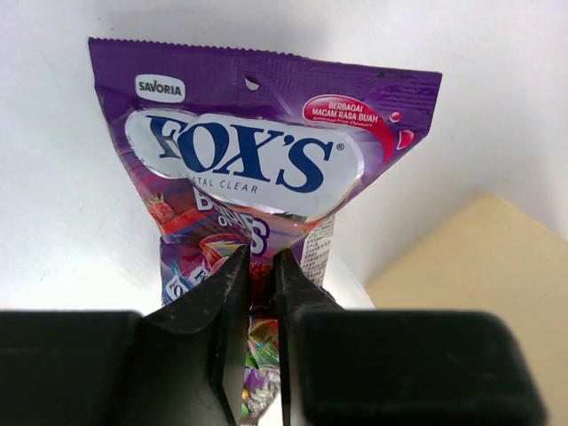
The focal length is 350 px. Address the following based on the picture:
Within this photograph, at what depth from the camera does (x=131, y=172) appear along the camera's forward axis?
0.438 ft

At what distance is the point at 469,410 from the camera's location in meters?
0.028

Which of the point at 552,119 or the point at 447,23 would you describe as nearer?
the point at 447,23

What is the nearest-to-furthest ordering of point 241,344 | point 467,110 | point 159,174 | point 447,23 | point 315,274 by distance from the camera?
point 241,344 → point 159,174 → point 315,274 → point 447,23 → point 467,110

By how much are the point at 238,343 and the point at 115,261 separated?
0.497ft

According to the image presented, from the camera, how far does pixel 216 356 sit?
0.066 meters

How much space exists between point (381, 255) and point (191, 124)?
0.173 metres

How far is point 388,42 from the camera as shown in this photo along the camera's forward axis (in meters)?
0.176

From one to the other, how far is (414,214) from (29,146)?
0.748ft

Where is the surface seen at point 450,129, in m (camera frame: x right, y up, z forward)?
(0.103, 0.052, 0.205)

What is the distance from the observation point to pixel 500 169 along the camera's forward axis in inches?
8.79

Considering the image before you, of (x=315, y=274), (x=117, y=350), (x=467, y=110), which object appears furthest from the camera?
(x=467, y=110)

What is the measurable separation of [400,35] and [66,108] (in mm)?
172

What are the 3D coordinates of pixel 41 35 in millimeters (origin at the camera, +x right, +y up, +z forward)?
(-106, 81, 155)

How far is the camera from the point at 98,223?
0.203 meters

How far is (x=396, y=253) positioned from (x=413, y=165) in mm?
66

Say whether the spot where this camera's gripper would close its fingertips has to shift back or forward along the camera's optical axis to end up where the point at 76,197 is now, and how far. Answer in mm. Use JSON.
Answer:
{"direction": "forward", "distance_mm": 44}

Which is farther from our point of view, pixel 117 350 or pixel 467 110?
pixel 467 110

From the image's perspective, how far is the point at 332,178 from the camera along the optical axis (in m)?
0.115

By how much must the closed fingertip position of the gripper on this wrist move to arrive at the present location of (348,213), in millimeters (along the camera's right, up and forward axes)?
(51, 19, 75)

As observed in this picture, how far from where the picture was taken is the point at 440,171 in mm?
218

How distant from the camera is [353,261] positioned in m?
0.244

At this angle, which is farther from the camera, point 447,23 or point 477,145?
point 477,145

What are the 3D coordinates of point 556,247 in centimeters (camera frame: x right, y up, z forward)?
(15.2, -1.7, 18.8)

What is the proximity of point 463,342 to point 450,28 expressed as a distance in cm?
19.5

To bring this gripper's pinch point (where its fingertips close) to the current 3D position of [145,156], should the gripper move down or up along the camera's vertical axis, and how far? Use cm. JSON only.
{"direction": "up", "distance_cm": 3.9}

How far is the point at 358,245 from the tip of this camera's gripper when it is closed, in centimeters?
10.8
